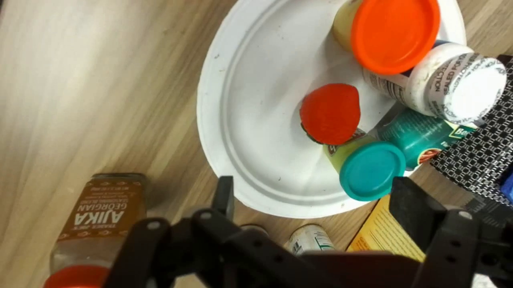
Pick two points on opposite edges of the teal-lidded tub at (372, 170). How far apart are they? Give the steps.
True size ~ 4.7 cm
Opposite edges: (339, 178), (398, 148)
Size in the image = sqrt((398 - 339)**2 + (178 - 148)**2) = 66 px
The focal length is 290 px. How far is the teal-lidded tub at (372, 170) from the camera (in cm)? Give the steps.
Depth = focal length * true size / size in the image = 290 * 4.7 / 66 = 20.7 cm
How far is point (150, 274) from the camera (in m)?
0.085
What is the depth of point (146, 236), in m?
0.101
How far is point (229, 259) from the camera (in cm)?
9.3
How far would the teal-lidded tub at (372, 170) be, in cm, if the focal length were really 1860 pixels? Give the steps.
Depth = focal length * true size / size in the image = 1860 * 4.7 / 66 = 132.5 cm
